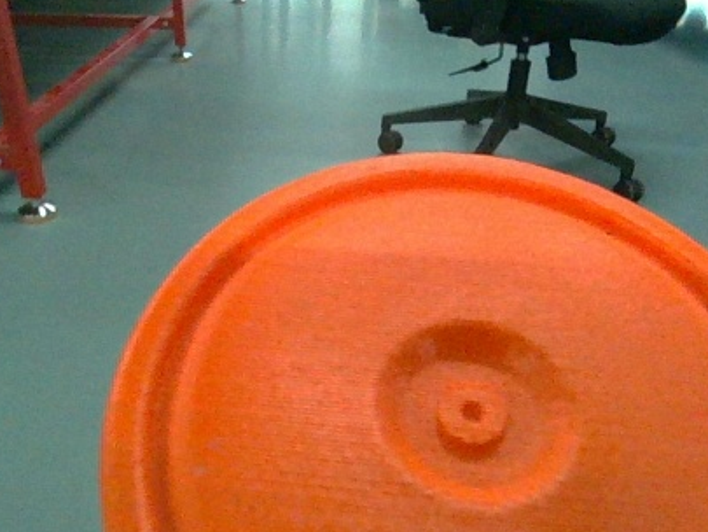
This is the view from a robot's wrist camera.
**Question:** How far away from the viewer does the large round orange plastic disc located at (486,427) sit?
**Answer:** 2.6 inches.

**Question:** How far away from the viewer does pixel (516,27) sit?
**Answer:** 57.9 inches.

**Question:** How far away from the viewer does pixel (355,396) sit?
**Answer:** 2.8 inches.

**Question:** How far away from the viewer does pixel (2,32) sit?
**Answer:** 49.2 inches.

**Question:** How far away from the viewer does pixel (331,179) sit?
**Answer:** 2.9 inches.

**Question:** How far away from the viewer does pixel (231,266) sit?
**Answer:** 2.8 inches.

